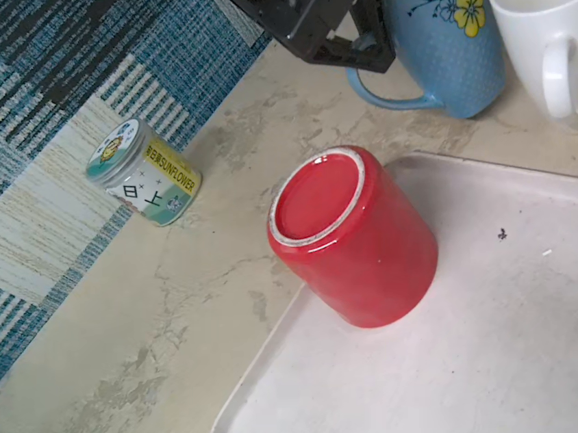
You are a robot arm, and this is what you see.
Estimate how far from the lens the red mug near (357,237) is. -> Roughly 26.8 centimeters.
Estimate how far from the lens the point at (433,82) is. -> Roughly 33.2 centimeters.
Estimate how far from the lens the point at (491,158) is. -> Roughly 33.5 centimeters.
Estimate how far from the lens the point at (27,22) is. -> Roughly 65.9 centimeters.
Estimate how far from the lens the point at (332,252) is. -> Roughly 26.8 centimeters.
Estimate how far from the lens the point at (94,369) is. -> Roughly 51.9 centimeters.
